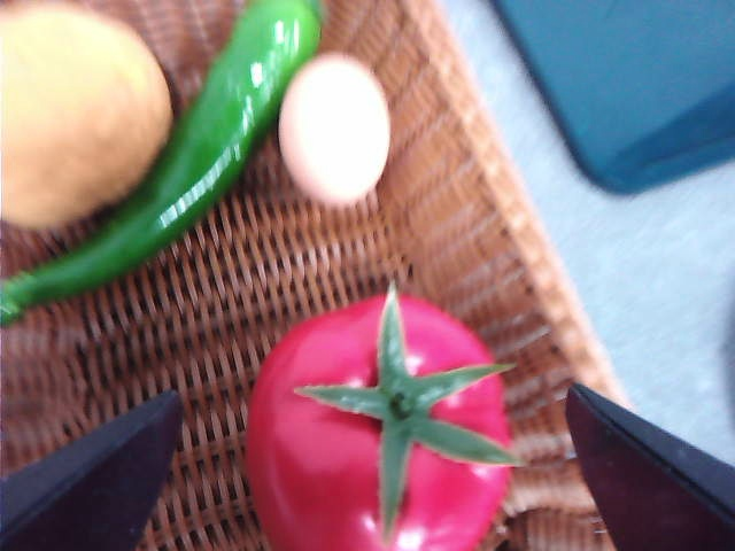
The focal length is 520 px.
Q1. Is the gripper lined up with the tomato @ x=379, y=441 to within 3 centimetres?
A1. yes

